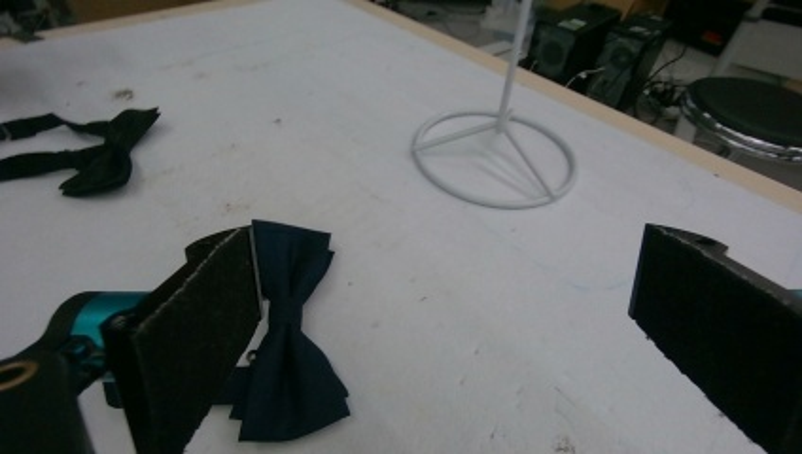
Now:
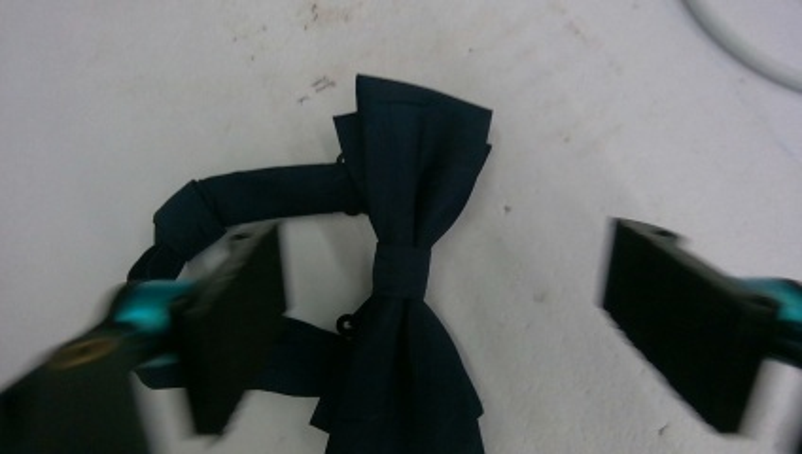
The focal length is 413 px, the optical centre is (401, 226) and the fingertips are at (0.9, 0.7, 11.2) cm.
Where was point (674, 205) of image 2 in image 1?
[443, 265]
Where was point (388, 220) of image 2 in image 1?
[274, 286]
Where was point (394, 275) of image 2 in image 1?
[280, 312]
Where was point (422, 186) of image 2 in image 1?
[294, 271]
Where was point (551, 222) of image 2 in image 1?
[376, 285]
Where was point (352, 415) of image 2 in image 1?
[256, 404]
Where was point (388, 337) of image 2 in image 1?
[278, 348]
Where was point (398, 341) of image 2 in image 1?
[284, 351]
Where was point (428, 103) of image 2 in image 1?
[293, 232]
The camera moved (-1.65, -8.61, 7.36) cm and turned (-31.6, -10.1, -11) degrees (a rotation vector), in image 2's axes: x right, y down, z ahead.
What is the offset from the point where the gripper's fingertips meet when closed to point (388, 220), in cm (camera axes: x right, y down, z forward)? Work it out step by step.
In image 1: (274, 286)
Lens distortion: small
With the camera's turn undone = (274, 286) rotated by (31.6, 10.1, 11) degrees = (358, 30)
Parallax in y = 30 − 220 = -190 px
Pixels from centre = 30 − 226 = -196 px
Depth = (focal length × move down − pixels from centre × move ahead) / parallax = (413 × (-8.61) − (-196) × 7.36) / (-190) = (-3555.93 − (-1442.56)) / (-190) = -2113.37 / (-190) = 11.1 cm
Right of the camera = (x − centre x) × depth / focal length = (388 − 401) × 11.1 / 413 = -0.3 cm
Down from the camera = (y − centre y) × depth / focal length = (220 − 226) × 11.1 / 413 = -0.2 cm
Offset = (right, down, depth) − fingertips = (-0.3, -0.2, 11.1) − (0.9, 0.7, 11.2) = (-1.2, -0.9, -0.1) cm
Is that point where the fingertips would close? yes
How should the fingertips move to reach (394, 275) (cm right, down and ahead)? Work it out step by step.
In image 1: (280, 312)
Lens distortion: small
With the camera's turn undone = (280, 312) rotated by (31.6, 10.1, 11) degrees = (361, 60)
Parallax in y = 60 − 275 = -215 px
Pixels from centre = 60 − 226 = -166 px
Depth = (focal length × move down − pixels from centre × move ahead) / parallax = (413 × (-8.61) − (-166) × 7.36) / (-215) = (-3555.93 − (-1221.76)) / (-215) = -2334.17 / (-215) = 10.9 cm
Right of the camera = (x − centre x) × depth / focal length = (394 − 401) × 10.9 / 413 = -0.2 cm
Down from the camera = (y − centre y) × depth / focal length = (275 − 226) × 10.9 / 413 = 1.3 cm
Offset = (right, down, depth) − fingertips = (-0.2, 1.3, 10.9) − (0.9, 0.7, 11.2) = (-1.1, 0.6, -0.3) cm
Is that point where the fingertips would close? yes
